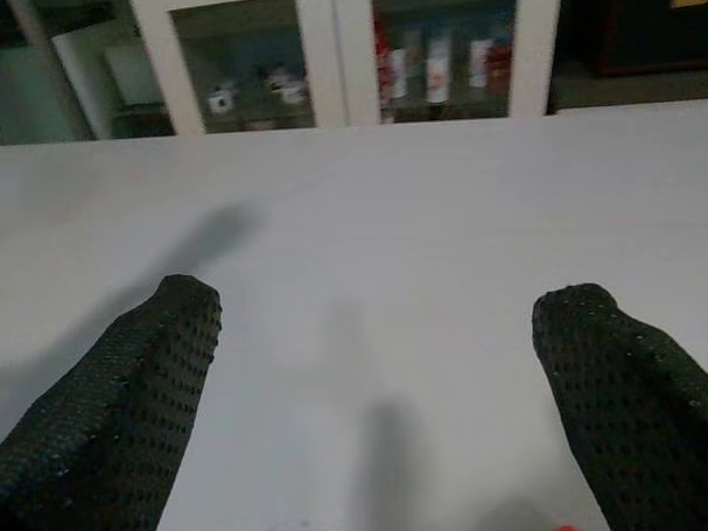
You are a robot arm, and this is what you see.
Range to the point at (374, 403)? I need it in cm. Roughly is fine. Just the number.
20
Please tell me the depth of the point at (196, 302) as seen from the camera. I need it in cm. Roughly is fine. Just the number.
9
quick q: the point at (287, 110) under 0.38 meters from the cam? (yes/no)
No
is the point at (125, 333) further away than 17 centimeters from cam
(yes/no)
No
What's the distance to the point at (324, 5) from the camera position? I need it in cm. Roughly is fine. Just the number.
77
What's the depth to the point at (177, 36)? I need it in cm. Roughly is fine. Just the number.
84
